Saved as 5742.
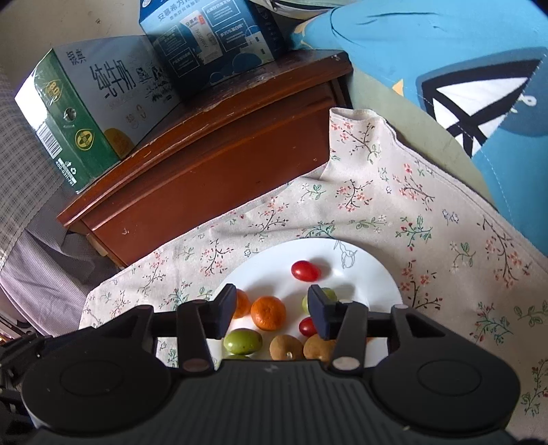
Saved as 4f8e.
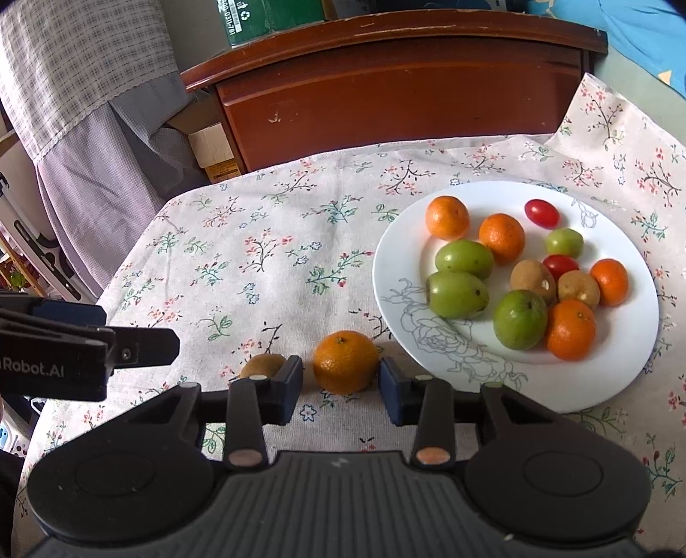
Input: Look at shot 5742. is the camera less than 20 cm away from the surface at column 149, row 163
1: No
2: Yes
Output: 1
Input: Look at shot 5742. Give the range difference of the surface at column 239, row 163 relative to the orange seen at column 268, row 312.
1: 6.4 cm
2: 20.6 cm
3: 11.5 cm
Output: 3
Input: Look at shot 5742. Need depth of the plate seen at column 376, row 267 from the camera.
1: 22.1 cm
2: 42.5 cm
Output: 1
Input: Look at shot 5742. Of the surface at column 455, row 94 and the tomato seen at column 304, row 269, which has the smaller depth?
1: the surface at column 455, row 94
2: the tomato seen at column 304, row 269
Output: 1
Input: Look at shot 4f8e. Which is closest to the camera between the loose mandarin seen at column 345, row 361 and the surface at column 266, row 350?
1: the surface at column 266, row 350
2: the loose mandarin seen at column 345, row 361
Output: 2
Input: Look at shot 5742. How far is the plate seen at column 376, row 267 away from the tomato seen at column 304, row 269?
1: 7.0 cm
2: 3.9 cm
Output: 1
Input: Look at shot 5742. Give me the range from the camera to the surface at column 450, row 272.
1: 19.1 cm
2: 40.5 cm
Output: 1
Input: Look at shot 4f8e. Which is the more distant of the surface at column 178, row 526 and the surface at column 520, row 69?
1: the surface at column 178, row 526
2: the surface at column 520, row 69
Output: 2
